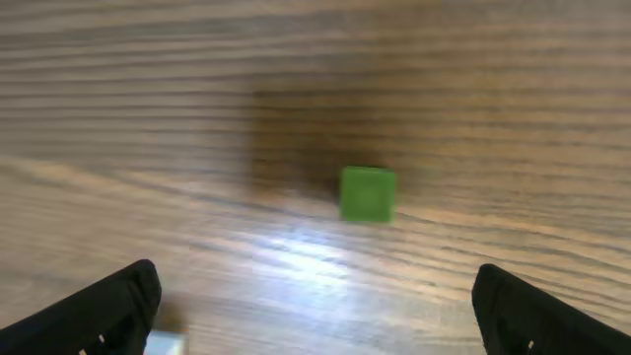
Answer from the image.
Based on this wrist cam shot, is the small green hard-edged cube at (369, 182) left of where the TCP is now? No.
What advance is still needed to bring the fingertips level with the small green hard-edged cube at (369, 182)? Approx. 2.9in.
